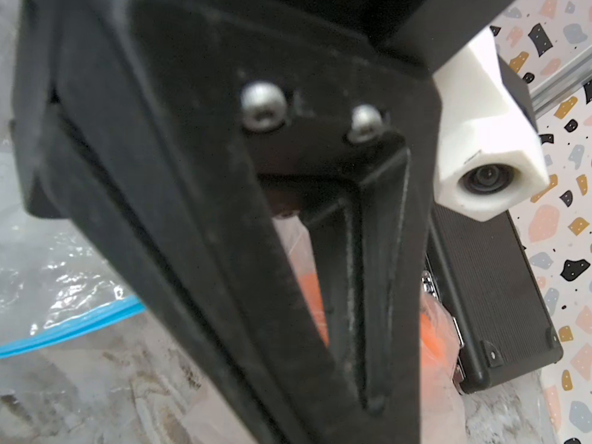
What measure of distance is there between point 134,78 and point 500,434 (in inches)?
18.78

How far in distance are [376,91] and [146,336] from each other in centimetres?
23.3

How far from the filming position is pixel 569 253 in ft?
1.795

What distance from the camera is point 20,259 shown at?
24.9cm

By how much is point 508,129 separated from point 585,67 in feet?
2.226

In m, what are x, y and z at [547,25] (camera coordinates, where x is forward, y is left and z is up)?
(0.578, -0.387, 0.285)

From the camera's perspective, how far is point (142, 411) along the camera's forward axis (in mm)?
244

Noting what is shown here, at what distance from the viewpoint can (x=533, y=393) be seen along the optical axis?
1.523ft

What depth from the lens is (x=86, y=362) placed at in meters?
0.243

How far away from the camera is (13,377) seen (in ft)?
0.739

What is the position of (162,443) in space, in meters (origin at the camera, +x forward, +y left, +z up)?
(0.240, 0.071, -0.116)

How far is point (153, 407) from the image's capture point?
0.810ft

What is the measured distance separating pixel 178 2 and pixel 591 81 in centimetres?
76.2

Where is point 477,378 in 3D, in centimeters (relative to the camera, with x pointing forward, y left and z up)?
(32.9, -16.1, -13.0)

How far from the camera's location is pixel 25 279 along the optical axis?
9.64 inches

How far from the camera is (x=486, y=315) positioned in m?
0.370
